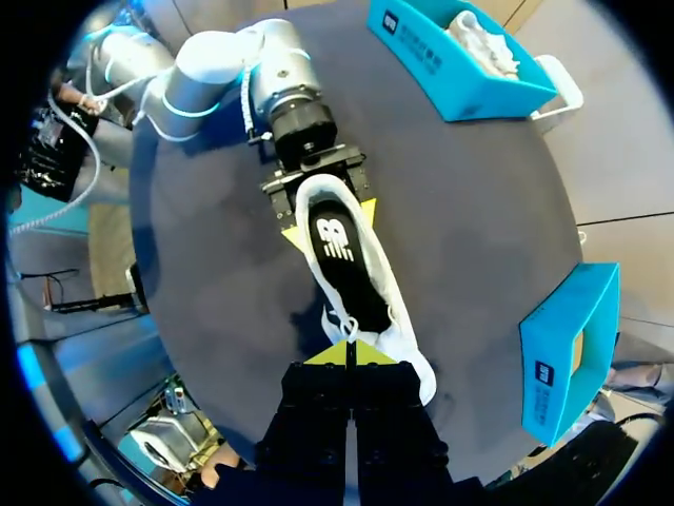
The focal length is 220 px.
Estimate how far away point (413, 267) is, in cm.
31.6
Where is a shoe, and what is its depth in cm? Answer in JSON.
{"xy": [348, 260], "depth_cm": 27.1}
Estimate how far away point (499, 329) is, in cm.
32.8
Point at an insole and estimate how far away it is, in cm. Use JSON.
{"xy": [333, 232], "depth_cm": 26.6}
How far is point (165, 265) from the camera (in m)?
0.285
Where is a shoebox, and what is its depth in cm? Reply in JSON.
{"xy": [457, 104], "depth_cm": 27.4}
